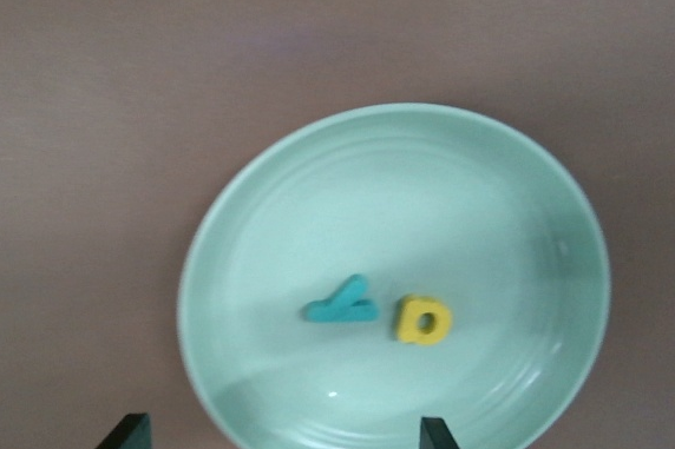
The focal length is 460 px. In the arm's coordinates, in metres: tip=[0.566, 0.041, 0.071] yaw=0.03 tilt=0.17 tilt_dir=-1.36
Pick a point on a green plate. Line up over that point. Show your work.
Green plate: pixel (530, 211)
Spot straight below the gripper: (292, 337)
Gap right in the image ≈ 0.113 m
Gap up in the image ≈ 0.065 m
Image right, in the arm's axes = (cos(yaw), sin(yaw)) = (cos(0.03), sin(0.03)) = (1.000, 0.030)
Image up, in the arm's axes = (-sin(yaw), cos(yaw)) = (-0.030, 1.000)
Move = gap right × image right + gap up × image up = 0.113 × (1.000, 0.030) + 0.065 × (-0.030, 1.000) = (0.111, 0.068) m
New position = tip + move = (0.566, 0.041) + (0.111, 0.068) = (0.677, 0.109) m
Length of the move = √(0.111² + 0.068²) = 0.130 m
Already lined up (within 0.02 m)? 0.130 ≥ 0.02, so no
